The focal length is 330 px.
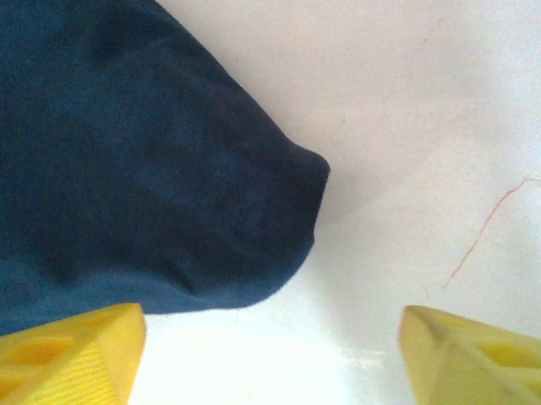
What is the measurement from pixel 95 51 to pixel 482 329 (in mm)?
216

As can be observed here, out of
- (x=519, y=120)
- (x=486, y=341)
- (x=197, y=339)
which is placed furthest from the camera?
(x=197, y=339)

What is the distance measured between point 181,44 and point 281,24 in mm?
60

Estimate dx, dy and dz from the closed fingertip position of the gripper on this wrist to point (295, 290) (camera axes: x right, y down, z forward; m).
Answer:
(0.015, 0.020, 0.109)

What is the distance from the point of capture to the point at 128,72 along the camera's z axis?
182 millimetres

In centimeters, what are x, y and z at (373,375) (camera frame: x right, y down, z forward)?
(6.2, 10.2, 19.5)

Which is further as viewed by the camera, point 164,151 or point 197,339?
point 197,339

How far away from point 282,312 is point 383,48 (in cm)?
16.6

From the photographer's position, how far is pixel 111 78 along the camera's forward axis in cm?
18.3

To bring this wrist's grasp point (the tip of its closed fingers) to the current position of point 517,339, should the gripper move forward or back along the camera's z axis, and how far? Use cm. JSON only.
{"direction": "back", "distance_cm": 2.3}

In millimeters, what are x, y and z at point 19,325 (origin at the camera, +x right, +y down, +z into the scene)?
(-146, 72, 193)

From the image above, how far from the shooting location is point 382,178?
0.190m

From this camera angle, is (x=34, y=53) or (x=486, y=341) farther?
(x=34, y=53)

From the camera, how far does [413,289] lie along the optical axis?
7.44 inches

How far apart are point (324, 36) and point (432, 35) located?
0.195 feet

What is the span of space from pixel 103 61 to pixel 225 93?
2.79 inches

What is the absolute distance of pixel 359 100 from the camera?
0.191 meters

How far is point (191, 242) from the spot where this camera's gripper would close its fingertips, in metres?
0.089

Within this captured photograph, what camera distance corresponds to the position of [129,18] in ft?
0.613

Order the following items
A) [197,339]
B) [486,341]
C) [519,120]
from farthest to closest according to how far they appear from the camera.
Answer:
1. [197,339]
2. [519,120]
3. [486,341]

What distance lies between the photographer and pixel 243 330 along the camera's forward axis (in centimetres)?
21.0

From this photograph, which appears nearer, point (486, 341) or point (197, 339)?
point (486, 341)

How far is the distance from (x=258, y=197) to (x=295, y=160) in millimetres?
29

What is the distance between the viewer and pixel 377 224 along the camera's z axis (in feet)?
0.629

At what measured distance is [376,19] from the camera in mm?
187

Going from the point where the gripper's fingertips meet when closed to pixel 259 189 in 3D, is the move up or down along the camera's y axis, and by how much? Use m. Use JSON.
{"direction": "up", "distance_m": 0.040}

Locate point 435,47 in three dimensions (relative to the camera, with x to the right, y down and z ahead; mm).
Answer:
(92, -86, 182)
